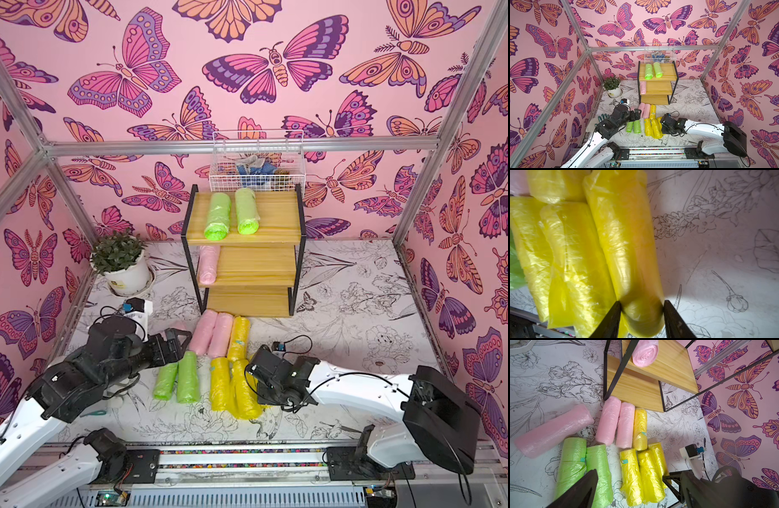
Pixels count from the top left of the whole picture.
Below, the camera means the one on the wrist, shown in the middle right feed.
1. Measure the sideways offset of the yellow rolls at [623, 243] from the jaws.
1.5 cm left
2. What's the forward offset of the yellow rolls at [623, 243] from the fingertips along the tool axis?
0.9 cm
